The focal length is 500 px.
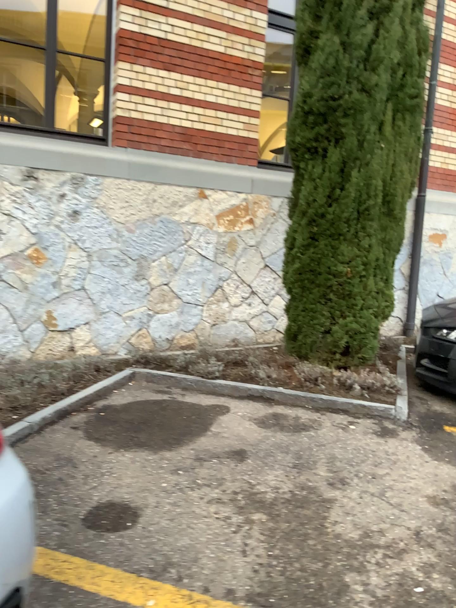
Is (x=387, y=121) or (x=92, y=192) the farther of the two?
(x=92, y=192)

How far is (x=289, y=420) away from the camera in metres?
3.66

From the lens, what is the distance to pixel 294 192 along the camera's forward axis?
4195mm

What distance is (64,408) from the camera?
3539 millimetres

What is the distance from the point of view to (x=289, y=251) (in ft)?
13.9

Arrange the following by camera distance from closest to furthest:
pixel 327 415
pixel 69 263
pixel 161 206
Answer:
1. pixel 327 415
2. pixel 69 263
3. pixel 161 206

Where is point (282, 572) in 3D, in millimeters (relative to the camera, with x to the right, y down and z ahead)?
(225, 1115, 2035)

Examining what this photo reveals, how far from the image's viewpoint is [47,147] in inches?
175

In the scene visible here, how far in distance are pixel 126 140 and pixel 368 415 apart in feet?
10.8

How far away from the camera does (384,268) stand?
4.14 metres

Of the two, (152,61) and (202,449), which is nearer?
(202,449)

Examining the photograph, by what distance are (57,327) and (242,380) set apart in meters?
1.76

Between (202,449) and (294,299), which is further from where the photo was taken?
(294,299)

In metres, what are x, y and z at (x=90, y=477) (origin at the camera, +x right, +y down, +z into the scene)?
(-0.73, 0.96, 2.68)

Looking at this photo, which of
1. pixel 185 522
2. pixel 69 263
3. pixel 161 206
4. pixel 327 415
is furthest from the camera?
pixel 161 206

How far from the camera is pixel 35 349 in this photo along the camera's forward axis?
14.4ft

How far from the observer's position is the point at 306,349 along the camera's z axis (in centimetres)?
429

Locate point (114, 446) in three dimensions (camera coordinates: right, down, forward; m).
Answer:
(-0.69, 0.91, 3.07)

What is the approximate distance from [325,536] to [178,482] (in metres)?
0.83

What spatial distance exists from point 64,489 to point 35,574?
2.08 ft

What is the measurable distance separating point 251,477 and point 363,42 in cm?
324

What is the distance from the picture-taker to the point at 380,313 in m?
4.21

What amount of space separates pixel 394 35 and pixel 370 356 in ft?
8.38
